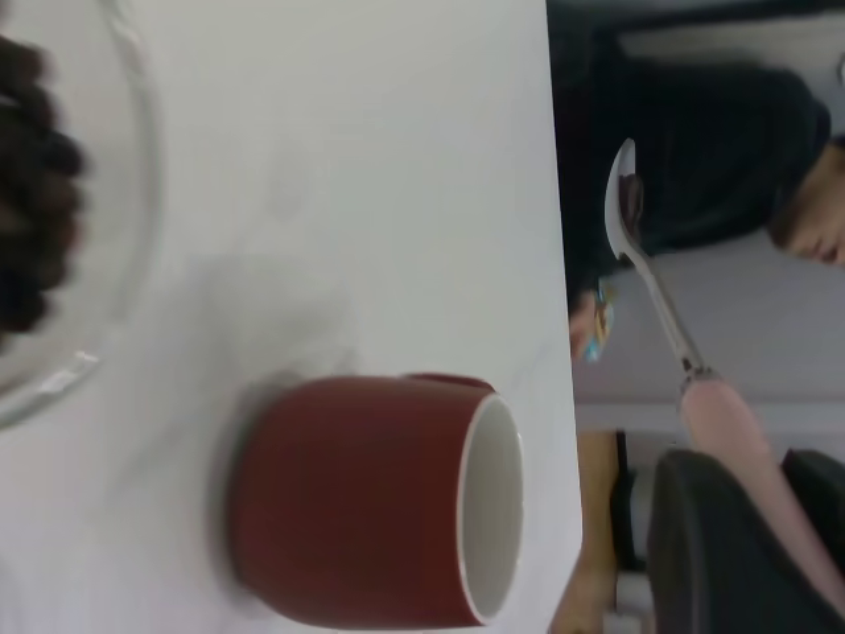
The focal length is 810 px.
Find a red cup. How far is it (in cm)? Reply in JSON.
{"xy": [370, 507], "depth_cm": 26.0}
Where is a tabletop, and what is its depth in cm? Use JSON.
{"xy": [345, 173], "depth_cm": 37.7}
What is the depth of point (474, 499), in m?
0.32
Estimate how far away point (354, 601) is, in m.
0.27
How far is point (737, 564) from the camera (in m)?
0.09
